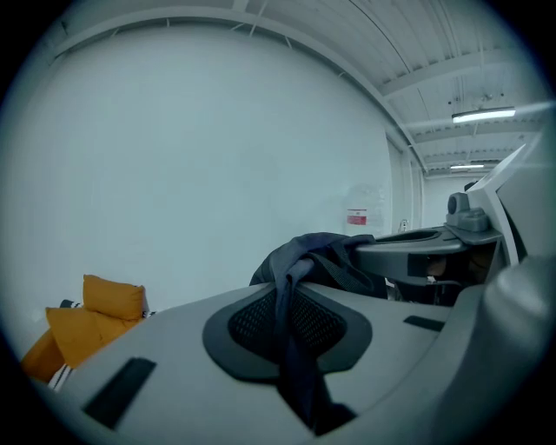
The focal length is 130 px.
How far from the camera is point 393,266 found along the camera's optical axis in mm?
83

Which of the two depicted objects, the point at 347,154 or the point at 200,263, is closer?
the point at 200,263

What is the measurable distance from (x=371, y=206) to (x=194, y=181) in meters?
1.00

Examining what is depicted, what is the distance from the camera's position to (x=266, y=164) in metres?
0.69

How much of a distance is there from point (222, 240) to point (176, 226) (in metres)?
0.22

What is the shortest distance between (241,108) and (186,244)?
0.78 metres

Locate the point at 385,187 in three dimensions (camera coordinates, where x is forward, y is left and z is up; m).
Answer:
(1.369, -1.350, 0.389)

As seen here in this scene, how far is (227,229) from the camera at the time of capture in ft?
2.01

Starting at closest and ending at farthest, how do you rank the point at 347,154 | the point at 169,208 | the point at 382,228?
the point at 169,208, the point at 382,228, the point at 347,154

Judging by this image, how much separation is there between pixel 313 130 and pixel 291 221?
67.3 centimetres

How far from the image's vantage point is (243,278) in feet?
2.15

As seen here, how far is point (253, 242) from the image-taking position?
674 millimetres

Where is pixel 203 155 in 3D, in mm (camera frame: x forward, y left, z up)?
(545, 356, 302)

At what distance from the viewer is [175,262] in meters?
0.51

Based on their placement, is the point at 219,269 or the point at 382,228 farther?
the point at 382,228

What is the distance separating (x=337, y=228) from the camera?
959 millimetres

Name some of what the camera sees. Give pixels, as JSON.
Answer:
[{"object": "dark backpack strap", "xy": [293, 364]}]

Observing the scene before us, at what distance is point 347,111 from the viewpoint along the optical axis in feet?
3.37
